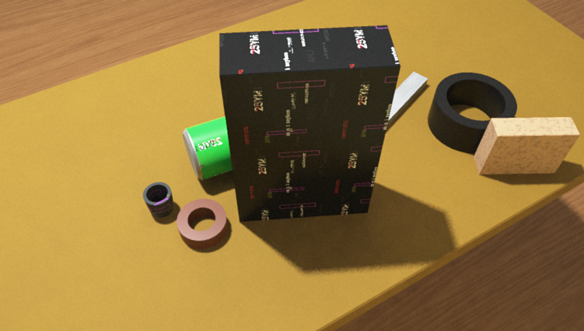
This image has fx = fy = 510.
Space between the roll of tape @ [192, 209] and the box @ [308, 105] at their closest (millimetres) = 14 mm
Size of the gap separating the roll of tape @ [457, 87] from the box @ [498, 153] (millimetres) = 6 mm
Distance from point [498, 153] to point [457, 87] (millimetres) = 125 mm
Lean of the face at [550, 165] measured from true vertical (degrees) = 0°
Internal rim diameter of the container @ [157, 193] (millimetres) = 25 mm
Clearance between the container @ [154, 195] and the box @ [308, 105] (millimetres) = 77 mm
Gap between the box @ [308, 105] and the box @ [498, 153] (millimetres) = 152 mm
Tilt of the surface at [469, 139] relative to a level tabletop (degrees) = 90°
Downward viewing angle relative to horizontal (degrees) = 52°
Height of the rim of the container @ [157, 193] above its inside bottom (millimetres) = 28 mm
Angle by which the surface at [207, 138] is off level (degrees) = 17°
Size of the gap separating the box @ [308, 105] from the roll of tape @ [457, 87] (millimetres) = 126 mm
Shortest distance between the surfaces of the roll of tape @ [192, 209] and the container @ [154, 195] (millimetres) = 16 mm
